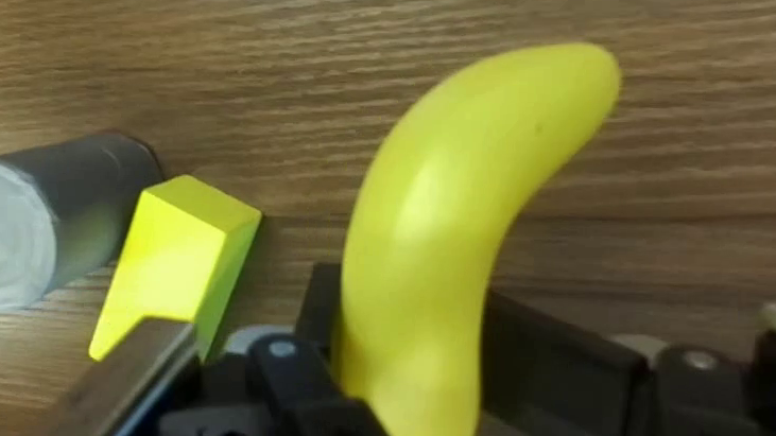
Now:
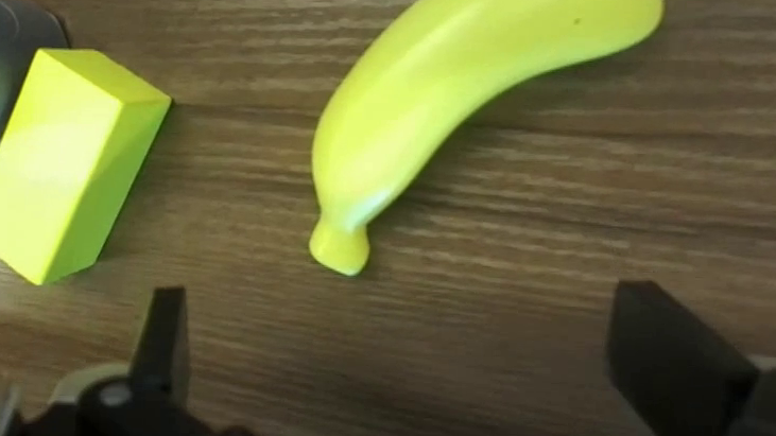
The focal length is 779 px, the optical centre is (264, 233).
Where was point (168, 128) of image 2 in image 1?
[260, 239]
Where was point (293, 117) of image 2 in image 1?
hidden
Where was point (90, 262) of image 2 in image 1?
hidden
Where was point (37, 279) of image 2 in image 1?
hidden
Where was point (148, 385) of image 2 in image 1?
on the gripper
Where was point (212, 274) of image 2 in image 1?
hidden
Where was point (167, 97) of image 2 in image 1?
[257, 212]
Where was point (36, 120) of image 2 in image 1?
[148, 253]
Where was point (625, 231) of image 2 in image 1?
[706, 306]
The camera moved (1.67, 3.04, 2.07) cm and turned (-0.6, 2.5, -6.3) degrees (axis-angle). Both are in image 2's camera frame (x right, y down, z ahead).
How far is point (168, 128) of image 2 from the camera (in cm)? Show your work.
In image 1: (260, 239)
Lens distortion: small
Corrected for the turn = (260, 239) rotated by (0.6, -2.5, 6.3) degrees = (226, 229)
Shift in y = 229 − 128 = 101 px
Pixels from centre = 229 − 233 = -4 px
Depth = (focal length × move down − pixels from centre × move ahead) / shift = (779 × 3.04 − (-4) × 2.07) / 101 = (2368.16 − (-8.28)) / 101 = 2376.44 / 101 = 23.5 cm
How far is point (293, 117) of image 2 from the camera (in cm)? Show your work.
In image 1: hidden, so can't triangulate
Depth ≈ 22.3 cm
